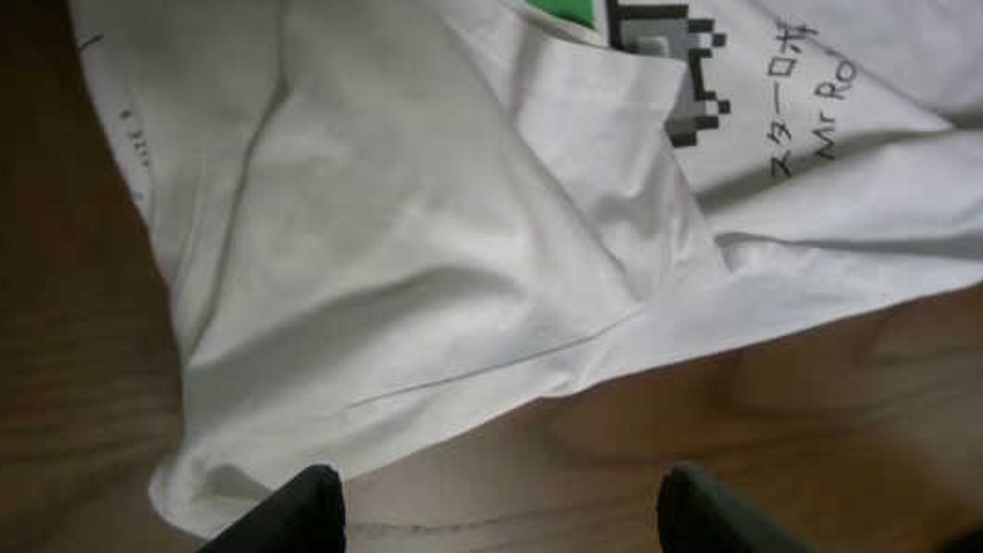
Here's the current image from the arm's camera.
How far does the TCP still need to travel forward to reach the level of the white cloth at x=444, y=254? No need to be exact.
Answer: About 14 cm.
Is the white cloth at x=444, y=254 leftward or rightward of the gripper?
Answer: left
